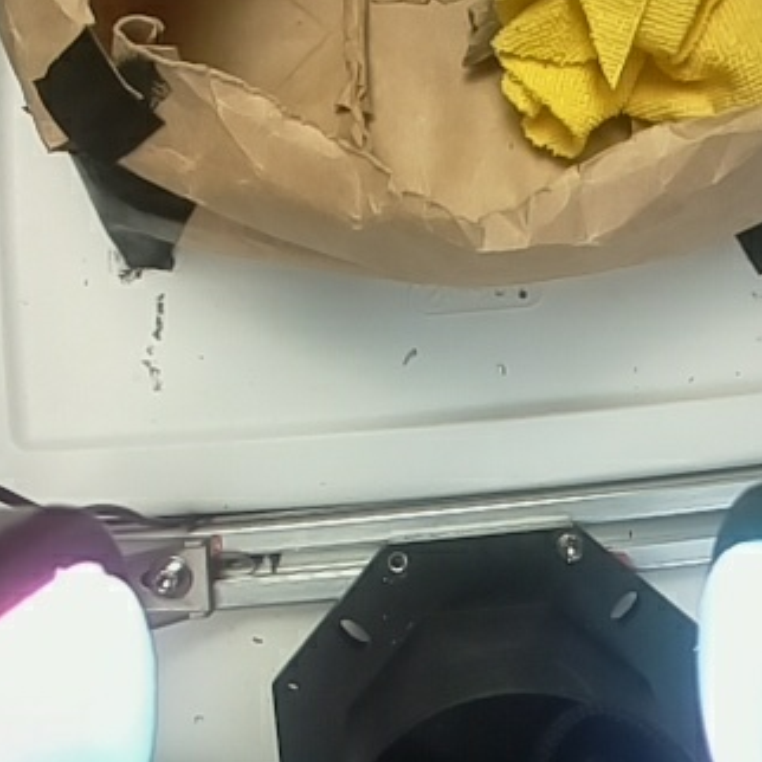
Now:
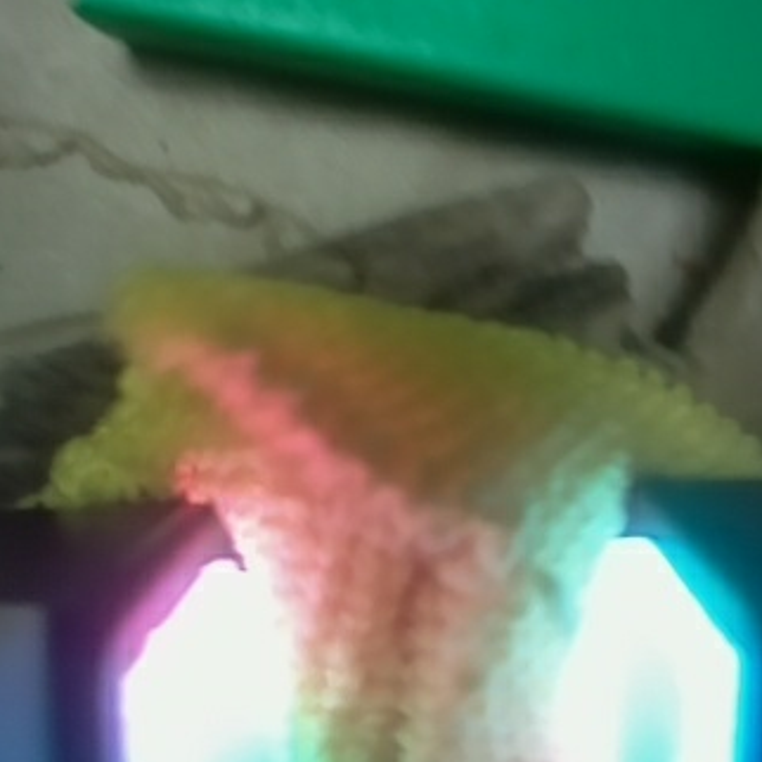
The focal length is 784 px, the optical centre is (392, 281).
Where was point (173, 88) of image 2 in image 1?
out of view
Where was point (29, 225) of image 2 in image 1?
[469, 9]
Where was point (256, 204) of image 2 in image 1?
out of view
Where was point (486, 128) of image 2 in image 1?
out of view
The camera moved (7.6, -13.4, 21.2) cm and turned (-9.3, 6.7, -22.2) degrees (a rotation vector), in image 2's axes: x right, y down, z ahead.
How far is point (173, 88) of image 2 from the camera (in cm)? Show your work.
Match in image 1: out of view, so can't triangulate
Depth ≈ 7.2 cm
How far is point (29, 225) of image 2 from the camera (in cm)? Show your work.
Match in image 1: (469, 9)
Lens distortion: small
With the camera's turn undone = (469, 9) rotated by (9.3, -6.7, 22.2) degrees = (509, -100)
Shift in x = 509 − 29 = 480 px
Pixels from centre = 509 − 392 = 117 px
Depth = (focal length × move right − pixels from centre × move ahead) ÷ shift = (784 × 7.6 − 117 × 21.2) ÷ 480 = (5958.4 − 2480.4) ÷ 480 = 3478 ÷ 480 = 7.2 cm
